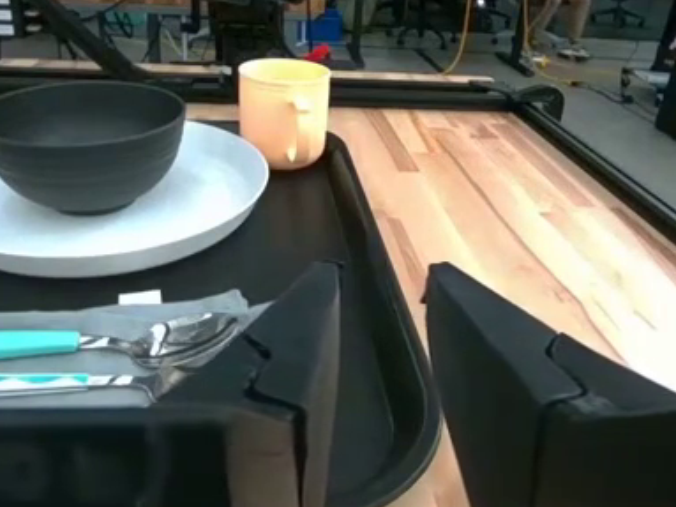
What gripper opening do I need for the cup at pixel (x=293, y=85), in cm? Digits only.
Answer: 7.9
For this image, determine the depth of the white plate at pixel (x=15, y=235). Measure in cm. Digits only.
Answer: 39.9
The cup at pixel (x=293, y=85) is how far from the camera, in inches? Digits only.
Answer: 19.4
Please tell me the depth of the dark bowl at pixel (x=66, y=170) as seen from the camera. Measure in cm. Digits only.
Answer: 37.2
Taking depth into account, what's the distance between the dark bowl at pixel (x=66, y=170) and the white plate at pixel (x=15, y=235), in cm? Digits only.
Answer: 7.1
